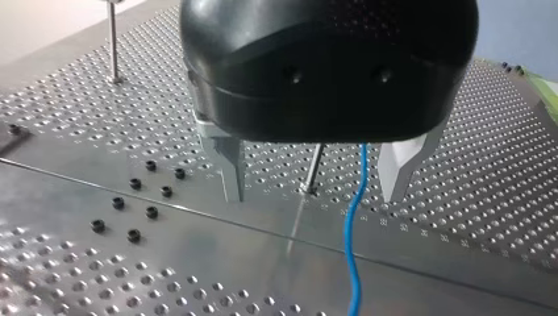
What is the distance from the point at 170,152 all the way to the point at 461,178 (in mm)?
343

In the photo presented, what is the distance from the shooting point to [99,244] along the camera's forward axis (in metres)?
0.314

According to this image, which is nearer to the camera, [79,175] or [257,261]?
[257,261]

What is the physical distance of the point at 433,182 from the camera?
0.470 m

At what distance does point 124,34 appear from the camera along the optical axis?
664 mm

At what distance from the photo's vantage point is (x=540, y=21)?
3.561 feet

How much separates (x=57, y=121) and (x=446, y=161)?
46.4cm

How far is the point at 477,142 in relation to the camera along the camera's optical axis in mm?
571

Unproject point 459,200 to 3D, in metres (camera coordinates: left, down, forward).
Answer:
(-0.198, 0.034, 0.449)

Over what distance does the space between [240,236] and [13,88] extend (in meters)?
0.341

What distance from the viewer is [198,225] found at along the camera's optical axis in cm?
35.0

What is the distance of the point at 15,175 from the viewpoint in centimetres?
35.7

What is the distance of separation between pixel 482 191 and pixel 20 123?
1.699 feet

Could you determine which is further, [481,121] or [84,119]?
[481,121]

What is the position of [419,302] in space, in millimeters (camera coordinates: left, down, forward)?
(-110, 107, 325)

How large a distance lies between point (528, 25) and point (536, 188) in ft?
2.687

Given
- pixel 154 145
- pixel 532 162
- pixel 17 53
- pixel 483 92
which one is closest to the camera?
pixel 154 145

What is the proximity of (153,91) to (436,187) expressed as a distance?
376 mm

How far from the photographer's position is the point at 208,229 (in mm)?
349

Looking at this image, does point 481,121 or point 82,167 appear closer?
point 82,167

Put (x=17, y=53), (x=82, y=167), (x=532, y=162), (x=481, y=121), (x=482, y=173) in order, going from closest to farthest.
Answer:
1. (x=82, y=167)
2. (x=482, y=173)
3. (x=532, y=162)
4. (x=481, y=121)
5. (x=17, y=53)

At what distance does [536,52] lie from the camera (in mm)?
1128

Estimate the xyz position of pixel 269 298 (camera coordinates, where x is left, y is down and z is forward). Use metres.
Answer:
(0.011, 0.097, 0.305)
